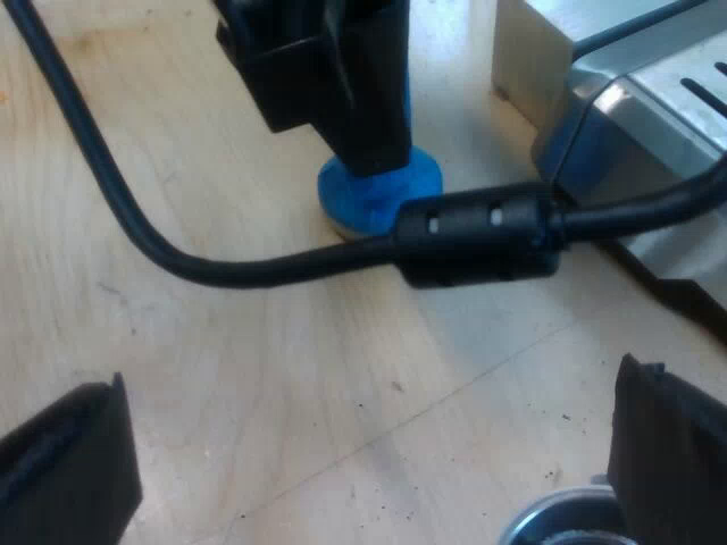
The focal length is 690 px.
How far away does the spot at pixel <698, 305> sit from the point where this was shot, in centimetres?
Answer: The range from the camera to the spot at pixel <698, 305> is 25.1 centimetres.
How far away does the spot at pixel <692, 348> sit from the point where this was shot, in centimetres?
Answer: The range from the camera to the spot at pixel <692, 348> is 24.2 centimetres.
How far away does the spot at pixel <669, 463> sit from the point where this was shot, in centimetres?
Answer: The range from the camera to the spot at pixel <669, 463> is 9.3 centimetres.
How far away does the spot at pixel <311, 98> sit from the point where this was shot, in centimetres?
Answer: The range from the camera to the spot at pixel <311, 98> is 16.7 centimetres.
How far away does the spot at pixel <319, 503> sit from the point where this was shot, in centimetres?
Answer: The range from the camera to the spot at pixel <319, 503> is 21.9 centimetres.
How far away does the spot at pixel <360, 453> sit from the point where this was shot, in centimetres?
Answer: The range from the camera to the spot at pixel <360, 453> is 22.8 centimetres.
